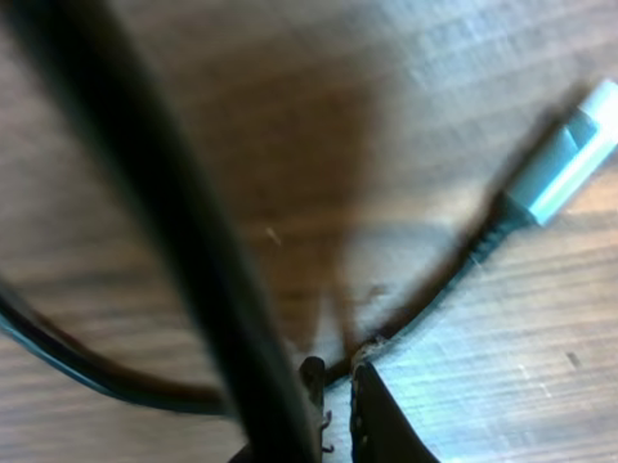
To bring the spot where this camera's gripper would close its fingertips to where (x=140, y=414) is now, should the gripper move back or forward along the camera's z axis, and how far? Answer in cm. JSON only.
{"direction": "forward", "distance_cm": 1.8}

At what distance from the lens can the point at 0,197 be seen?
93 millimetres

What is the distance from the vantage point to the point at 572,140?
3.22 inches

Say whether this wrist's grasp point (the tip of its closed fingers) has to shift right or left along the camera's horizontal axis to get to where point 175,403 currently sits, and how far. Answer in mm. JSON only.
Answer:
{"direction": "left", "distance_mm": 42}

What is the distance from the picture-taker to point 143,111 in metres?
0.086

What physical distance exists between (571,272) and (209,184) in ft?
0.283

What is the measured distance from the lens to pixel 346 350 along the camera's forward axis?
0.105 metres

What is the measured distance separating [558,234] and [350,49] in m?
0.062

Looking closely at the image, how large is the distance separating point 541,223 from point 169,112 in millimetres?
82

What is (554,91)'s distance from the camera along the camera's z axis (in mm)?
81

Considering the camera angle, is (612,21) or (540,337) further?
(540,337)

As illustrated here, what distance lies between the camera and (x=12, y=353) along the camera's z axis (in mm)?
107

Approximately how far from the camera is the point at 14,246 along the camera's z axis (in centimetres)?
9.7

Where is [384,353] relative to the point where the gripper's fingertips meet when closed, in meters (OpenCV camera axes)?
(0.012, -0.003, 0.010)

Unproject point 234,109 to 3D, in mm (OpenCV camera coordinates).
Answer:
(-15, -24, 85)

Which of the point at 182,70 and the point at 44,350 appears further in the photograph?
the point at 44,350

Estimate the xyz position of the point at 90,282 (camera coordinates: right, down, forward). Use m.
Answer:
(-0.050, 0.012, 0.100)

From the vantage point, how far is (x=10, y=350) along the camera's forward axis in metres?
0.107

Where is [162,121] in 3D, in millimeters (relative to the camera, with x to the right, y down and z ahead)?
(-29, -22, 86)

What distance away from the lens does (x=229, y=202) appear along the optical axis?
0.092m

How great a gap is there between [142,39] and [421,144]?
58mm

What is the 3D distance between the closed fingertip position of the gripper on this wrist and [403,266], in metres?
0.030

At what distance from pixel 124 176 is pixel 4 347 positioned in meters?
0.055

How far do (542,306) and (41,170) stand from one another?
118mm

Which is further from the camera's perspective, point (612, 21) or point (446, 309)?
point (446, 309)
